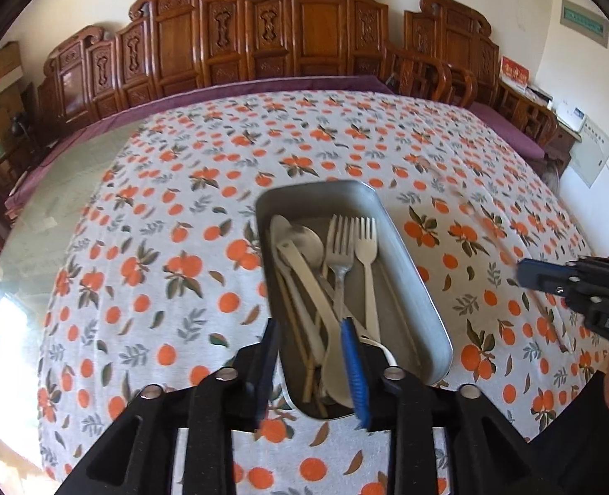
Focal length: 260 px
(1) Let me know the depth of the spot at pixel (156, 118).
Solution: It's 530 millimeters away.
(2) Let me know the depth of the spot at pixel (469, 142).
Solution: It's 475 millimeters away.
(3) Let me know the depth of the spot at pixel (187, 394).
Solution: It's 69 millimeters away.
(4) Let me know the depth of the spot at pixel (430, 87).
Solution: It's 758 millimeters away.
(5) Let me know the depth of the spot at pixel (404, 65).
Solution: It's 841 millimeters away.
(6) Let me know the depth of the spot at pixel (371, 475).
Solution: It's 137 millimeters away.
